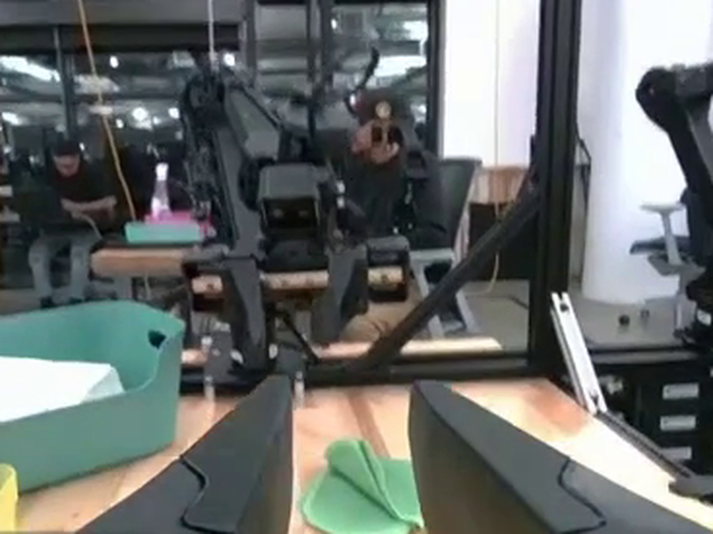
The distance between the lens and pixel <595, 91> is 15.1 ft.
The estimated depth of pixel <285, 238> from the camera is 1.7 ft.
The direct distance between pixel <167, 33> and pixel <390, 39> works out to 5.0 ft.
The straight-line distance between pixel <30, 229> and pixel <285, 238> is 14.4 ft.
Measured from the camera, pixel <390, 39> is 14.9 ft away.
